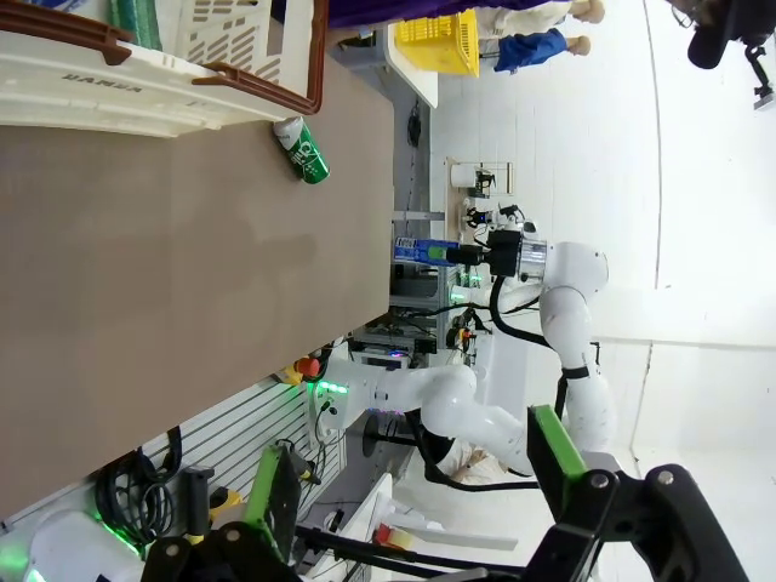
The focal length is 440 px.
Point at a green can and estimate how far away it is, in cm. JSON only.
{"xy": [301, 149], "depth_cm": 67.4}
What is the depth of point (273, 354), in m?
0.72
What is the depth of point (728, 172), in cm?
319.9
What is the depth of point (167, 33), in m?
0.41
